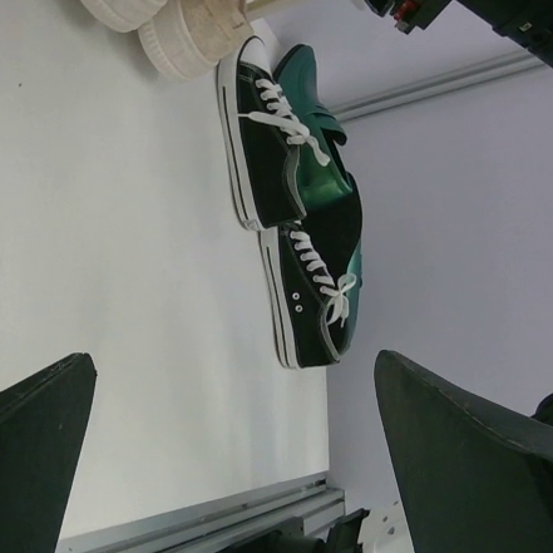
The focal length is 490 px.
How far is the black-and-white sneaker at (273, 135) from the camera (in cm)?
64.5
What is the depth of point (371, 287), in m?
0.903
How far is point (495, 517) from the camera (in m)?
0.080
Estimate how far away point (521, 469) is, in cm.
7.2
